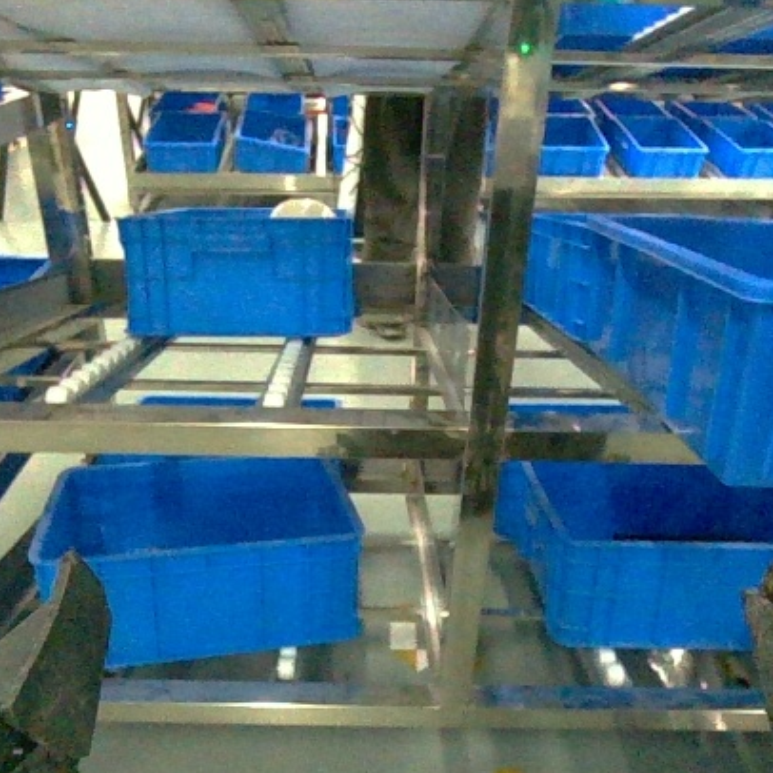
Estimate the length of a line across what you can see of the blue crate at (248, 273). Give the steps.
True span ≈ 30.4 cm
Edges: (126, 273), (351, 273)
Span in pixels = 351 - 126 = 225 px
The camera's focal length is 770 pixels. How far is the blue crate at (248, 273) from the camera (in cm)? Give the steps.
Depth = focal length × true span / span in pixels = 770 × 30.4 / 225 = 104.0 cm
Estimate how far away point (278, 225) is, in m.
1.019
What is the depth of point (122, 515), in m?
1.243
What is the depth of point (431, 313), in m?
1.290
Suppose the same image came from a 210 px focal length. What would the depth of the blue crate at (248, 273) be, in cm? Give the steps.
Depth = focal length × true span / span in pixels = 210 × 30.4 / 225 = 28.4 cm
